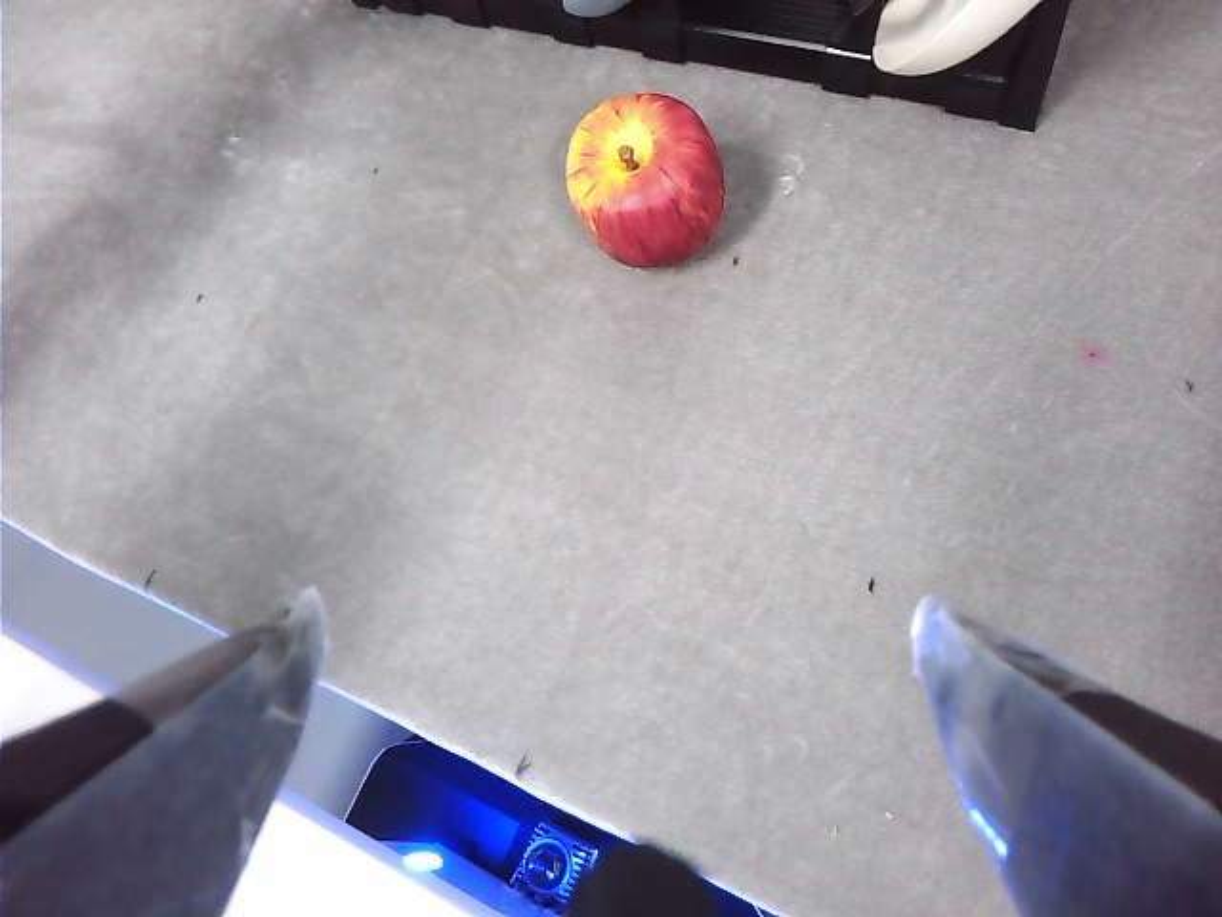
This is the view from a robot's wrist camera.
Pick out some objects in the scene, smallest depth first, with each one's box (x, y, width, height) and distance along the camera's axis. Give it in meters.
1. red apple: [567, 94, 157, 173]; 0.368 m
2. black plastic crate: [353, 0, 716, 130]; 0.415 m

